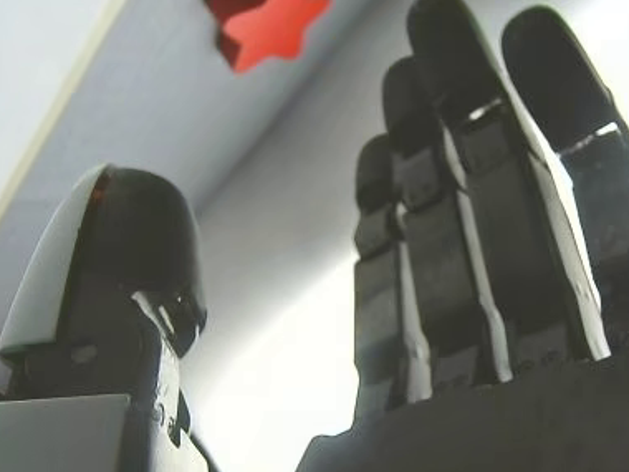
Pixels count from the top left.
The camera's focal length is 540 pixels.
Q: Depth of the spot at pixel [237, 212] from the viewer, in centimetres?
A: I'd estimate 46.6 centimetres.
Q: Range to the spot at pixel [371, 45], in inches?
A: It's 15.3 inches away.
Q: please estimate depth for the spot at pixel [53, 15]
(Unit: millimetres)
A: The camera is 238 millimetres from the spot at pixel [53, 15].
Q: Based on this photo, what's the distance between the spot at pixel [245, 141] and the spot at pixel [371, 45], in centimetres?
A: approx 11.7 centimetres
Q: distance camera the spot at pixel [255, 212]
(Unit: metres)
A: Close to 0.458 metres.
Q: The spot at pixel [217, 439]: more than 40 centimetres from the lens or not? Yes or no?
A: yes
